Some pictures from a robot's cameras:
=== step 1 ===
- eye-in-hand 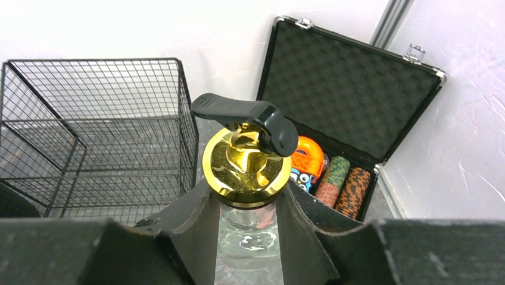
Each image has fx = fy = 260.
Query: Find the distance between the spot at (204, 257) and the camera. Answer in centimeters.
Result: The range from the camera to the spot at (204, 257) is 8.8 centimetres.
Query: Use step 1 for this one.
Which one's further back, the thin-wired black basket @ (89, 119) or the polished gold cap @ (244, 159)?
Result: Of the thin-wired black basket @ (89, 119) and the polished gold cap @ (244, 159), the one sitting further away is the thin-wired black basket.
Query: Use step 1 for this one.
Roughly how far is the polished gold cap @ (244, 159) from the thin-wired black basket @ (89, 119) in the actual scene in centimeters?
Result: The 3D distance between the polished gold cap @ (244, 159) and the thin-wired black basket @ (89, 119) comes to 61.1 centimetres.
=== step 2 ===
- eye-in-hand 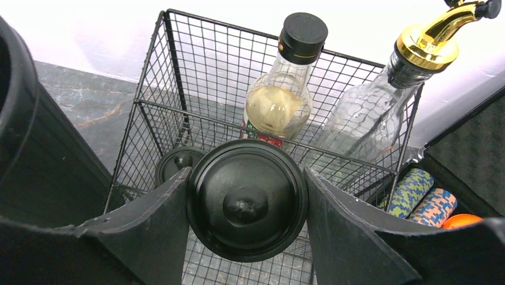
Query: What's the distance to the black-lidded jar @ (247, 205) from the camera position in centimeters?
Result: From where the picture was taken, the black-lidded jar @ (247, 205) is about 11.7 centimetres away.
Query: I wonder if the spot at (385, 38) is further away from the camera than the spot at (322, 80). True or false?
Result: False.
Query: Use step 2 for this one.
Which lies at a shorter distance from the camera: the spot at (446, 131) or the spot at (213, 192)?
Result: Comparing how far the spot at (446, 131) and the spot at (213, 192) are from the camera, the nearer is the spot at (213, 192).
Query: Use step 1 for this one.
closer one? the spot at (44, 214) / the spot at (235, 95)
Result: Between the spot at (44, 214) and the spot at (235, 95), the one that comes first in depth is the spot at (44, 214).
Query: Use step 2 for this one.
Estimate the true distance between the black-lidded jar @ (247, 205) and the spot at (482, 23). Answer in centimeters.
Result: The black-lidded jar @ (247, 205) and the spot at (482, 23) sit about 35.8 centimetres from each other.
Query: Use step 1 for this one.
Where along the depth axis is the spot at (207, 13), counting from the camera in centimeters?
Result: Measured from the camera, the spot at (207, 13) is 45.5 centimetres away.
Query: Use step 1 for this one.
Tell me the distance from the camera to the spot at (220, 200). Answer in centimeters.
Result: The camera is separated from the spot at (220, 200) by 10.6 centimetres.
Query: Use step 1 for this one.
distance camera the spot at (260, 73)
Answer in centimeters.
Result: Judging by eye, the spot at (260, 73) is 58.4 centimetres from the camera.
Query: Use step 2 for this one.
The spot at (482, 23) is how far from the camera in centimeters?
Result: The range from the camera to the spot at (482, 23) is 29.2 centimetres.
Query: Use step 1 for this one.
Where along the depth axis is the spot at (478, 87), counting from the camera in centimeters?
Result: Looking through the camera, the spot at (478, 87) is about 36.3 centimetres away.
